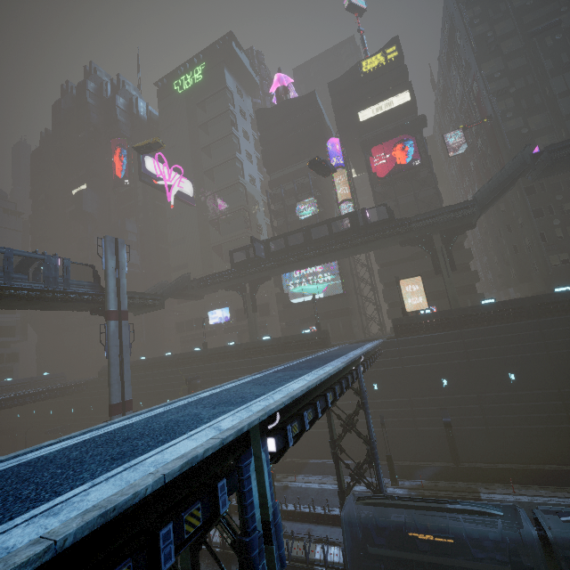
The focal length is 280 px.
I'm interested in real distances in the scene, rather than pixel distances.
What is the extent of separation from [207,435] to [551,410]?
31.7m

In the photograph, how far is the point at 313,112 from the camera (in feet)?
162

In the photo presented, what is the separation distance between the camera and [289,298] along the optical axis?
47.0m

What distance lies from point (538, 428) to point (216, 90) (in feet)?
262

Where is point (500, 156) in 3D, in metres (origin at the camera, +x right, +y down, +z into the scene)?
(28.77, -17.15, 37.97)

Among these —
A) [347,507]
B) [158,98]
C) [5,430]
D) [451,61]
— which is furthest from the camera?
[158,98]

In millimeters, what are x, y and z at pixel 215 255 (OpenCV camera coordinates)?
(-14872, -6347, 60625)

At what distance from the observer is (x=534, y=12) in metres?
38.6

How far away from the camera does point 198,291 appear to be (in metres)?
45.4

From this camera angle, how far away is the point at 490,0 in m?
40.2

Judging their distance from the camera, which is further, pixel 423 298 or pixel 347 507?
pixel 423 298

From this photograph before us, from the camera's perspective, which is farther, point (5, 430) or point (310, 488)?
point (5, 430)

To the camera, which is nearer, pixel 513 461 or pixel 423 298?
pixel 513 461

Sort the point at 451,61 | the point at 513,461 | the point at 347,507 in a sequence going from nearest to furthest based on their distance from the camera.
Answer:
the point at 347,507 → the point at 513,461 → the point at 451,61

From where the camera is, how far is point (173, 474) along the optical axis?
153 inches

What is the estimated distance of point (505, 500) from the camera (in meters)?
20.5

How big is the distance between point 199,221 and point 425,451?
57031 mm

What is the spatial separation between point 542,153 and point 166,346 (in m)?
72.1

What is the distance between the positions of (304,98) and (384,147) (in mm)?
19054

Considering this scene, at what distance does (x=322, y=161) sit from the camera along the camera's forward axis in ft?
102

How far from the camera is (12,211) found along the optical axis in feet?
261

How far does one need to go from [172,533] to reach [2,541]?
7.27 feet

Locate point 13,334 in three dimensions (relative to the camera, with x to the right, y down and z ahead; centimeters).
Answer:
(-7059, 1287, 7419)
